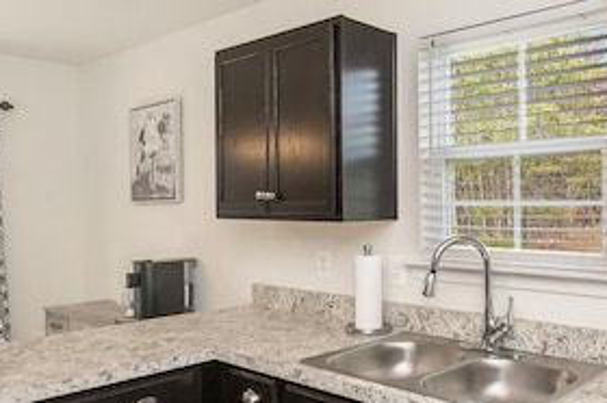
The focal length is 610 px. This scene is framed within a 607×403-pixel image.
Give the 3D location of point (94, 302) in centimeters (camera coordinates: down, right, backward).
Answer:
(70, -135, -452)

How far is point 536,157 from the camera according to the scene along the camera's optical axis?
2071mm

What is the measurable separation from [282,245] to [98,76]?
2236 mm

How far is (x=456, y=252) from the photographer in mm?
2282

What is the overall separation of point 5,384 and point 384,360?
1.14 m

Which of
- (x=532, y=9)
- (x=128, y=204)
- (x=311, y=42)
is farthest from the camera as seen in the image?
(x=128, y=204)

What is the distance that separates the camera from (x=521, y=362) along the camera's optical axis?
1856mm

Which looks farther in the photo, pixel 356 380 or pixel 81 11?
pixel 81 11

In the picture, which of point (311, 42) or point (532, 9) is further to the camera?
point (311, 42)

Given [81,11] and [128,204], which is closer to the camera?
[81,11]

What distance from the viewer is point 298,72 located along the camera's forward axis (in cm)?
249

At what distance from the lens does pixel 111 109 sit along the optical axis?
14.8 ft

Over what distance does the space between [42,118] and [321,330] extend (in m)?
3.06

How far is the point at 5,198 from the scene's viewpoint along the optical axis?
181 inches

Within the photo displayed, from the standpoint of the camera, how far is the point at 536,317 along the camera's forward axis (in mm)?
1976

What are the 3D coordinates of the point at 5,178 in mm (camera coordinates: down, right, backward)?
(-121, -1872, -4612)

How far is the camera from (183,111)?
3.84 meters

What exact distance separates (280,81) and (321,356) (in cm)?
113

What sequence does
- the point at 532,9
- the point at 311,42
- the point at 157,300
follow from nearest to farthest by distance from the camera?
the point at 532,9 < the point at 311,42 < the point at 157,300

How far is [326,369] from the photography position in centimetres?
188

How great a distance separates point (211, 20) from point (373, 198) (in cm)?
173

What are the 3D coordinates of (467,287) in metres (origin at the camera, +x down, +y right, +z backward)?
(0.32, 0.62, -2.23)

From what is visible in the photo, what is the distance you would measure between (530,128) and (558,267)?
1.65 feet
